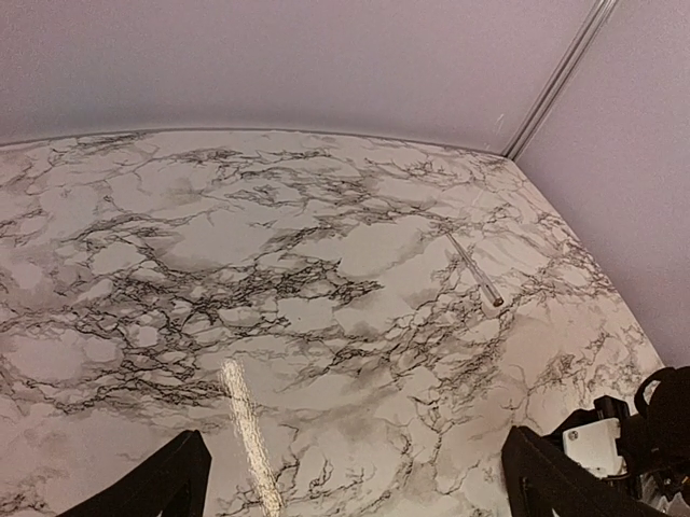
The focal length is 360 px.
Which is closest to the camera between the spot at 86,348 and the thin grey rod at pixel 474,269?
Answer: spot at 86,348
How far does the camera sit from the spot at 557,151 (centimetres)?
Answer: 76
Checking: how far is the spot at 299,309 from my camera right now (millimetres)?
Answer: 356
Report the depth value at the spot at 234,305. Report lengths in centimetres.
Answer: 33
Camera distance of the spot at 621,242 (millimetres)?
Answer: 644
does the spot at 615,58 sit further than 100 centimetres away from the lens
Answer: no
